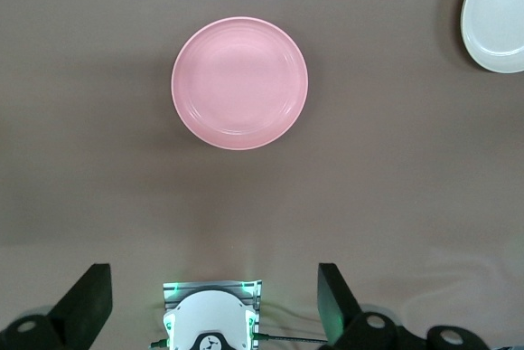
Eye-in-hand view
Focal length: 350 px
* **distance from fingertips to the pink plate seen at column 239, row 71:** 15.5 in
